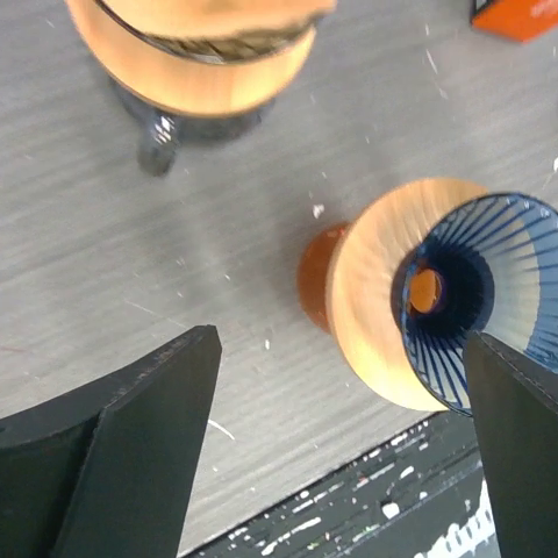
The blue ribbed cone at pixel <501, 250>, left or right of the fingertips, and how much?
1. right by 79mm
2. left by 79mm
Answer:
1
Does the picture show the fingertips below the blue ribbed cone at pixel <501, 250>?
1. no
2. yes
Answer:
2
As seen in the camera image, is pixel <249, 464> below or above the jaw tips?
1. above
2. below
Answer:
2
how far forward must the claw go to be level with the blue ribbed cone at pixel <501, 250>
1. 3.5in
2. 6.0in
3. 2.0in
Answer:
1
